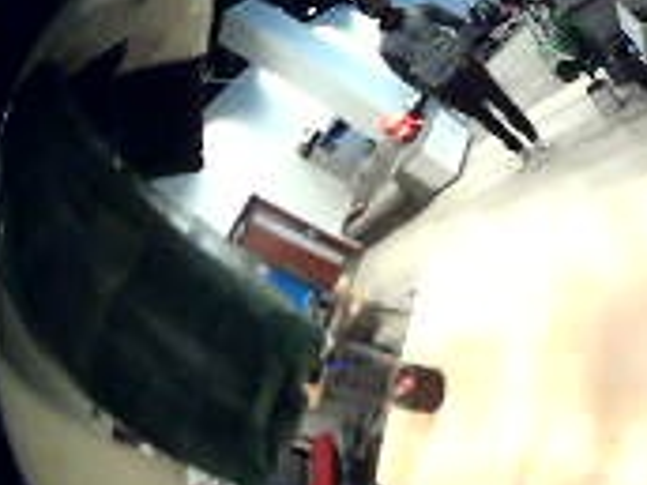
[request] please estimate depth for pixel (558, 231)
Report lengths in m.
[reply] Approx. 0.444m.
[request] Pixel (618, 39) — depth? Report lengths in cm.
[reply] Approx. 83.6cm.
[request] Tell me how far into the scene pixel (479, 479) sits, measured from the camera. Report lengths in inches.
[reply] Approx. 14.7in.
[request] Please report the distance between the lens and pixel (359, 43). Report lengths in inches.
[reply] Approx. 193.5in.
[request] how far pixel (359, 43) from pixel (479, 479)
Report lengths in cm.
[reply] Approx. 613.7cm.
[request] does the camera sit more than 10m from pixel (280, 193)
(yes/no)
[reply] No.
